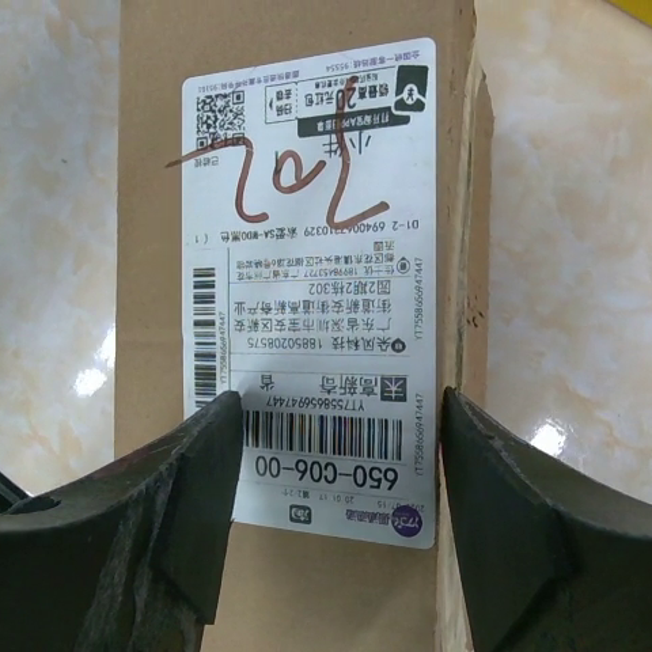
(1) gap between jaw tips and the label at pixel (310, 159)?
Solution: Around 0.067 m.
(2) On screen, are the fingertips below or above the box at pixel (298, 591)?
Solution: Above.
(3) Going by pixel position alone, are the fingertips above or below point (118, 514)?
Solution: Above.
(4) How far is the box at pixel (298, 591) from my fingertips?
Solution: Around 0.053 m.
